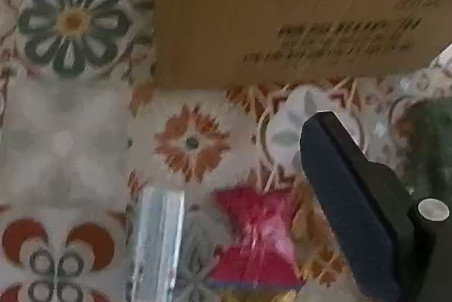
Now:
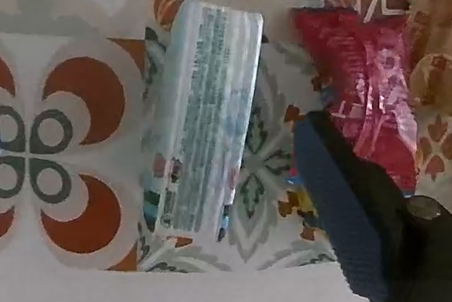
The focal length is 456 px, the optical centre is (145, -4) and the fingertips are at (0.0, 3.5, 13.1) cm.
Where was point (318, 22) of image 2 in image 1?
[231, 197]
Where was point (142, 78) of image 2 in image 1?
[124, 233]
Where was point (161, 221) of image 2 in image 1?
out of view
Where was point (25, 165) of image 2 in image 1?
[54, 285]
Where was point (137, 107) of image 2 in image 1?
[122, 250]
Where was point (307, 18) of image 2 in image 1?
[223, 195]
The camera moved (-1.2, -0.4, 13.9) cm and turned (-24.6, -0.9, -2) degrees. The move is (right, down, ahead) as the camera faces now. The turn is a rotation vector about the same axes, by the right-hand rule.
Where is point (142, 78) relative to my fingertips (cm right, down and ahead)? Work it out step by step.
Match in image 1: (124, 233)
Lens distortion: too large to triangulate
Estimated depth ~ 18.1 cm
Right of the camera = (x - centre x) * depth / focal length = (142 - 145) * 18.1 / 456 = -0.1 cm
Down from the camera = (y - centre y) * depth / focal length = (78 - (-4)) * 18.1 / 456 = 3.3 cm
From the fingertips = (right, down, depth) - fingertips = (-0.1, 3.3, 18.1) - (0.0, 3.5, 13.1) = (-0.1, -0.2, 5.0) cm
Would closing now pinch that exact spot? no
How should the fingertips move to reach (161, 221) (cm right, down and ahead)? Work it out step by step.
Match in image 1: out of view, so can't triangulate
Estimated depth ~ 12.4 cm
Right of the camera ~ 0.5 cm
Down from the camera ~ 6.7 cm
From the fingertips = (right, down, depth) - fingertips = (0.5, 6.7, 12.4) - (0.0, 3.5, 13.1) = (0.5, 3.2, -0.7) cm
Would closing now pinch that exact spot? no
